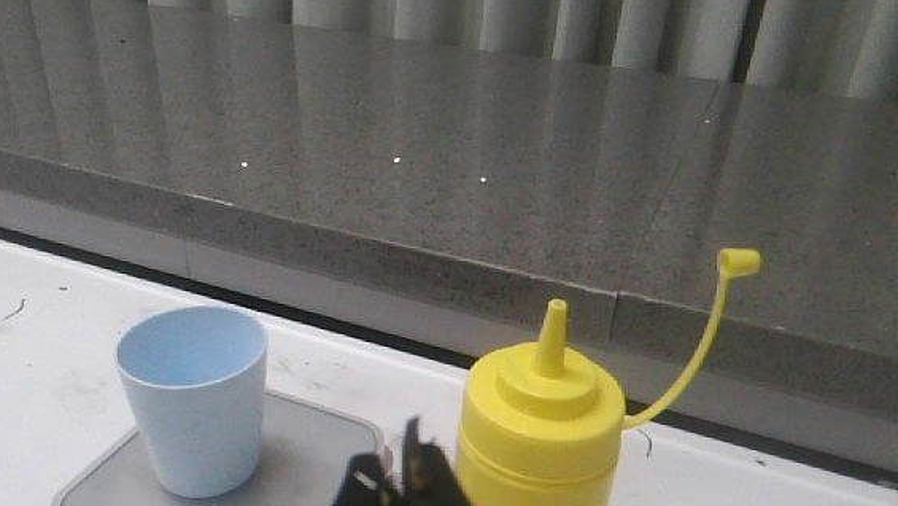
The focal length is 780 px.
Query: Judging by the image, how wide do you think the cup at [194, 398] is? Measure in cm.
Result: 6.6
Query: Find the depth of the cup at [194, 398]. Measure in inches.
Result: 14.8
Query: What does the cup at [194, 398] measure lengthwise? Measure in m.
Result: 0.103
